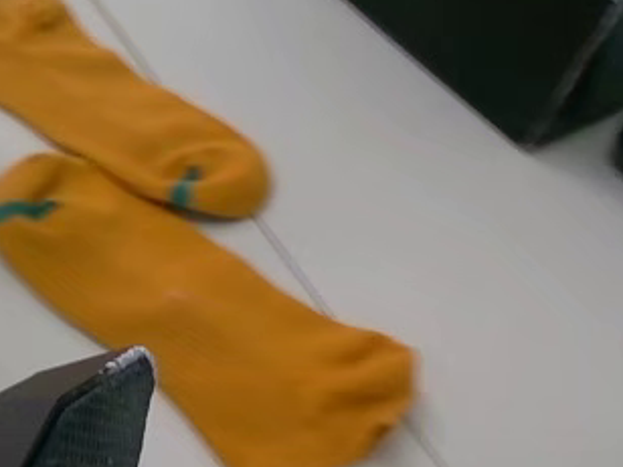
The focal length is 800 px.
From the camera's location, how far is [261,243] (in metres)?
0.377

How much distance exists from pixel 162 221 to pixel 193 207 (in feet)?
0.053

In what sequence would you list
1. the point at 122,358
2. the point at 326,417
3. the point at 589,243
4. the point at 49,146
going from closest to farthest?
the point at 122,358
the point at 326,417
the point at 49,146
the point at 589,243

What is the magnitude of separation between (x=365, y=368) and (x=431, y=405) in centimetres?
3.8

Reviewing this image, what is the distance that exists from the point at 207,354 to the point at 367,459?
0.076 m

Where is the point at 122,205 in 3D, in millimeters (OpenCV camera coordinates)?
(-84, -12, 361)

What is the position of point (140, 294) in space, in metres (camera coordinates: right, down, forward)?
(-0.069, 0.025, 0.326)

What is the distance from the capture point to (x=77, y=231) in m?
0.339

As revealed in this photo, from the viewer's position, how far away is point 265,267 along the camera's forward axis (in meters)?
0.365

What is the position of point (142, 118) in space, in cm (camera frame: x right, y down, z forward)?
(-8.5, -5.7, 41.0)

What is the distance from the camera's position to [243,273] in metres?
0.350

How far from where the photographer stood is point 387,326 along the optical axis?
36.2cm

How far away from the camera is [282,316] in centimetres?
33.7

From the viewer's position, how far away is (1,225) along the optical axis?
328mm

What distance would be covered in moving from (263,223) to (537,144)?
0.216 meters

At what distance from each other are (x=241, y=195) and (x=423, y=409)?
134mm

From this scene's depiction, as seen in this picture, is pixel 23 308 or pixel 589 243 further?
pixel 589 243

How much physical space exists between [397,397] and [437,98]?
0.269 m

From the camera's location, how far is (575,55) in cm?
46.5

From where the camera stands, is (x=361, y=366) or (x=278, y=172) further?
(x=278, y=172)

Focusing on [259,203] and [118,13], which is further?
[118,13]

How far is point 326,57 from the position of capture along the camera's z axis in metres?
0.520

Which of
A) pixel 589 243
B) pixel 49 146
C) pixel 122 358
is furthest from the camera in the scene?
pixel 589 243
